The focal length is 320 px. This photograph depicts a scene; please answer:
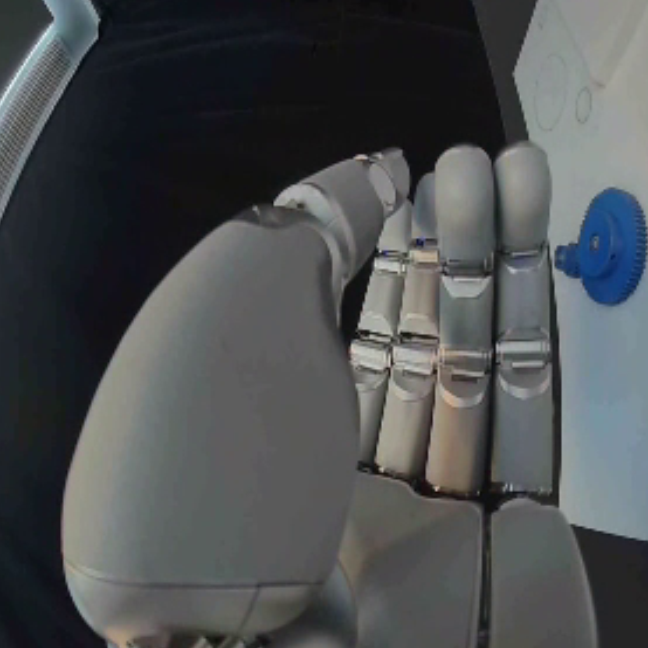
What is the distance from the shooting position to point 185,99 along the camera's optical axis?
2.723 ft

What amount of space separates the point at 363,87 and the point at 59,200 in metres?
1.073

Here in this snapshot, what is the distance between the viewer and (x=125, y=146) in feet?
2.767

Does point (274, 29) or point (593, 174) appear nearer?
point (593, 174)

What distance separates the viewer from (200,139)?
30.96 inches

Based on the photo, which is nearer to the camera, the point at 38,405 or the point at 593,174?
the point at 593,174

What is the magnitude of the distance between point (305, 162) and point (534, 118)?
53.8cm

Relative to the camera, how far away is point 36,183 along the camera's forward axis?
91.6 cm

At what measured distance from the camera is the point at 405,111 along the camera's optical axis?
2.213 ft

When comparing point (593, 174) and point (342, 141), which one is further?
point (342, 141)

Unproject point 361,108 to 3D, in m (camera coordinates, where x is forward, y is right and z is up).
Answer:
(0.701, 0.094, 0.419)

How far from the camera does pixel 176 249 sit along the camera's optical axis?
725 mm

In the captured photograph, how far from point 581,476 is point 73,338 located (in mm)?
1059

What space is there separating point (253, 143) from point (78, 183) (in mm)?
683

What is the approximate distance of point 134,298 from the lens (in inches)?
28.53

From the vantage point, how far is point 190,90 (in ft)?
2.741

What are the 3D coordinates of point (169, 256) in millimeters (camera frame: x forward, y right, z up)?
(728, -385, 131)

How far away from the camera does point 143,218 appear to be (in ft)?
2.517

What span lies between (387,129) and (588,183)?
0.573 metres

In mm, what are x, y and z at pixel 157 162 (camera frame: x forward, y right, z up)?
(799, -486, 370)

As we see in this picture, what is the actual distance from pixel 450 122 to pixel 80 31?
1854 millimetres
